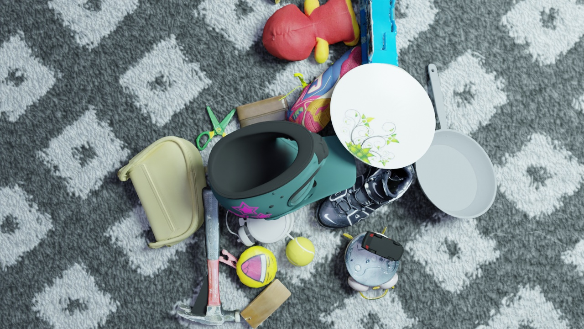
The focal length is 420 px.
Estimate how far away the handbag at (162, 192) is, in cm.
94.5
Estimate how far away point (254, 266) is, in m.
0.929
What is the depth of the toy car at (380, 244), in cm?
88.9
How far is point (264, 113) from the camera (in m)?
0.946
